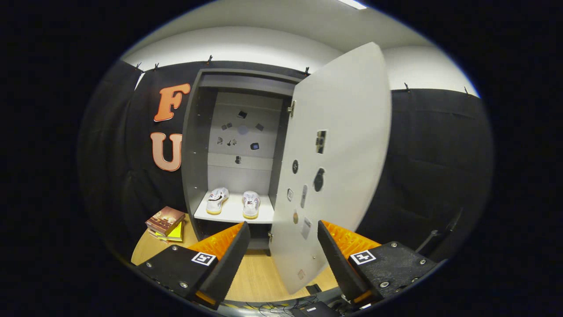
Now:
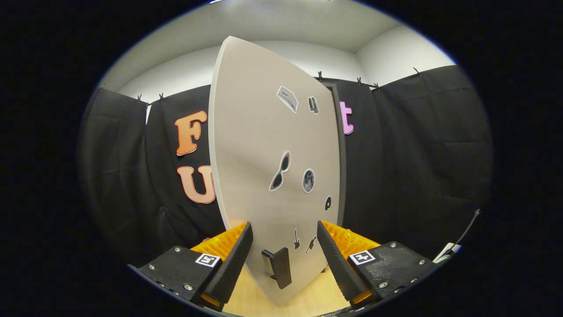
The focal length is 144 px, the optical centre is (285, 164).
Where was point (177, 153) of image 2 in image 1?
[155, 119]
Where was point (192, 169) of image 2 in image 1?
[164, 135]
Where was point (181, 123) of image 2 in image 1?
[165, 92]
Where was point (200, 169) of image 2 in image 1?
[172, 136]
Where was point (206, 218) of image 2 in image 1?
[168, 187]
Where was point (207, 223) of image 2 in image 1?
[168, 192]
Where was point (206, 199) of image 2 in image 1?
[171, 166]
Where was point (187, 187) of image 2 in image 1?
[156, 153]
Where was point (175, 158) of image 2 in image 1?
[152, 123]
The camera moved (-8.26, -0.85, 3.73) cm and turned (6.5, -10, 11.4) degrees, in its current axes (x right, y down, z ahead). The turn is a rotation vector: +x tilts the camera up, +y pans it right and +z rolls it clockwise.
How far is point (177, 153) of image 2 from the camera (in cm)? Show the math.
Match in image 1: (155, 119)
Lens distortion: too large to triangulate
Depth by eye ≈ 68.9 cm
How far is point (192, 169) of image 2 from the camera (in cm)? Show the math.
Match in image 1: (164, 135)
Lens distortion: too large to triangulate
Depth by eye ≈ 70.7 cm
